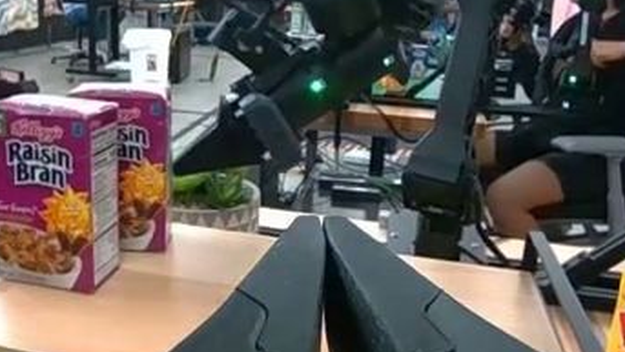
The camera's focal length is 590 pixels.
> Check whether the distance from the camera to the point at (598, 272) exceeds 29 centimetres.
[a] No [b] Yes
[b] Yes
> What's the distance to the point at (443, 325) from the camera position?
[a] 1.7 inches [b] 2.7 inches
[b] 2.7 inches
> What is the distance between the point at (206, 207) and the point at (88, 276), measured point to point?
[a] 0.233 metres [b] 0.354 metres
[a] 0.233 metres
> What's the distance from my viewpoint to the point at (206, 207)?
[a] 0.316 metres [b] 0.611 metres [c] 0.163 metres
[b] 0.611 metres
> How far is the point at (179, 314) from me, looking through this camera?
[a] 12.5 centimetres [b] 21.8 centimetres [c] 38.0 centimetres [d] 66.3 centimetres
[c] 38.0 centimetres
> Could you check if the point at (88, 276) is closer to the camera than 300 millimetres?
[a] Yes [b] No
[b] No
